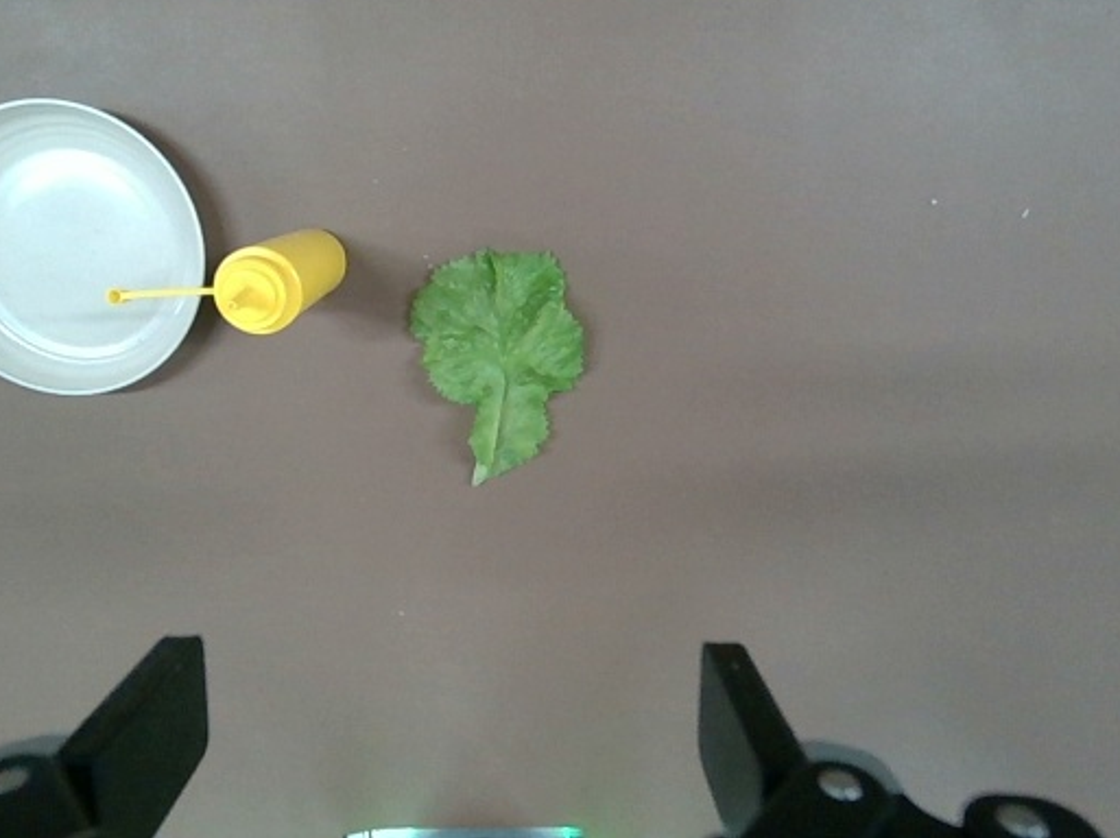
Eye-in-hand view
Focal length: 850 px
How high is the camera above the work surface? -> 589 mm
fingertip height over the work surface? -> 442 mm
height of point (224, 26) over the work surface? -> 0 mm
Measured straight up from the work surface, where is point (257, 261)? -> 152 mm
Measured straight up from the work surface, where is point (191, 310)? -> 23 mm
